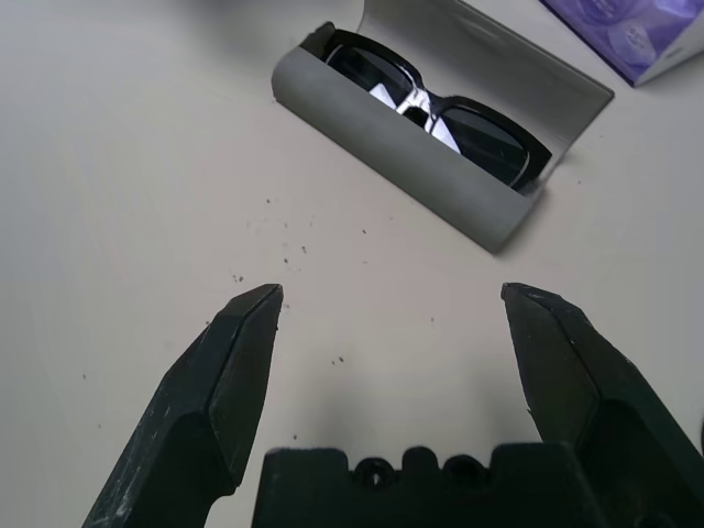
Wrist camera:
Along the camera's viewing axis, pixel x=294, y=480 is 6 centimeters out.
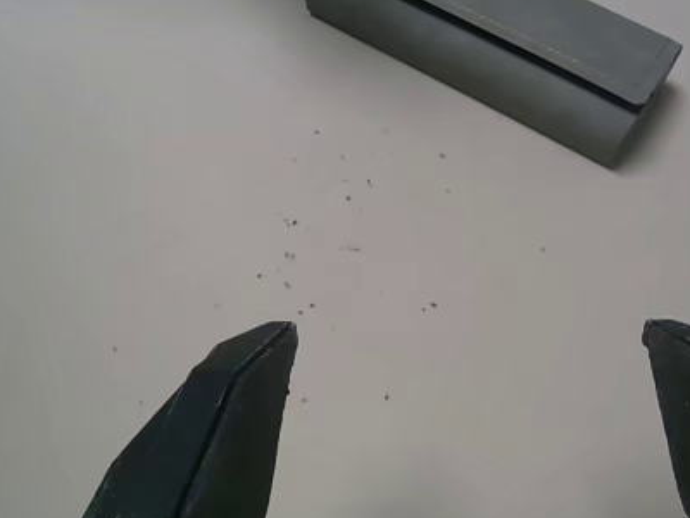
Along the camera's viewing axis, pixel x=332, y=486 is 20 centimeters out.
